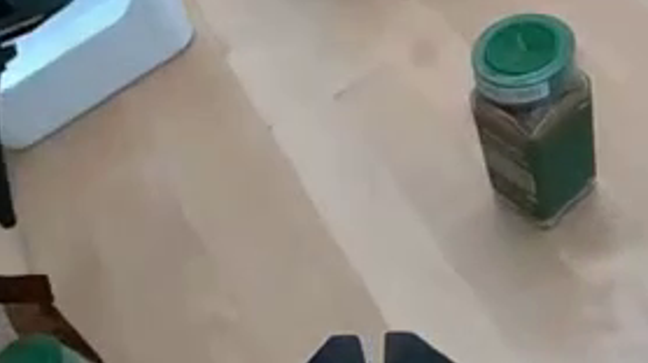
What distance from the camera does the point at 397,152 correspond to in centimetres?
46.6

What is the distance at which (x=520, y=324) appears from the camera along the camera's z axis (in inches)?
14.72

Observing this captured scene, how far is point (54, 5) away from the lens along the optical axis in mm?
337

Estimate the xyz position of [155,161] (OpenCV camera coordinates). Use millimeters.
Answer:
(-120, -13, 533)

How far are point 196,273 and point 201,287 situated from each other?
1.1 centimetres

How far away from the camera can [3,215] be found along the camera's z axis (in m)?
0.336

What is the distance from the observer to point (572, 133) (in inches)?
14.08

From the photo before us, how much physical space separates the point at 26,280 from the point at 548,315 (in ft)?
0.818

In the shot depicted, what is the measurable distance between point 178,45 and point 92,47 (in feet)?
0.220

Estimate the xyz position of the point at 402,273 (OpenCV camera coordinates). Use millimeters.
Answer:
(42, 51, 413)

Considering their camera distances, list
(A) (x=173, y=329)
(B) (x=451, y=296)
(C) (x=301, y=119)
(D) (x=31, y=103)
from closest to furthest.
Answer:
(B) (x=451, y=296) < (A) (x=173, y=329) < (C) (x=301, y=119) < (D) (x=31, y=103)

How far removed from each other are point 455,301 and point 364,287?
52 mm

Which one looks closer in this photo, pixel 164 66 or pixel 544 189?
pixel 544 189

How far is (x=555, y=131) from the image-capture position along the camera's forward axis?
34.8cm

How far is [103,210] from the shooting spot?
520mm

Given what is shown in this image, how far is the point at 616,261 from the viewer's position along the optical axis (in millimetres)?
378

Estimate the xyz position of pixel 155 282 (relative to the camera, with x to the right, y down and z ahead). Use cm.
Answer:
(-10.6, 6.4, 46.6)

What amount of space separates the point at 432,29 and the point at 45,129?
0.986 ft

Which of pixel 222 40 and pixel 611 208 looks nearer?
pixel 611 208

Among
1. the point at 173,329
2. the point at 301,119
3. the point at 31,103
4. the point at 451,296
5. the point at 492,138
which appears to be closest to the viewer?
the point at 492,138

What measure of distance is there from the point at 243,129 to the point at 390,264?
0.161m

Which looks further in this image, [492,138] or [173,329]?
[173,329]

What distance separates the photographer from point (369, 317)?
15.85 inches
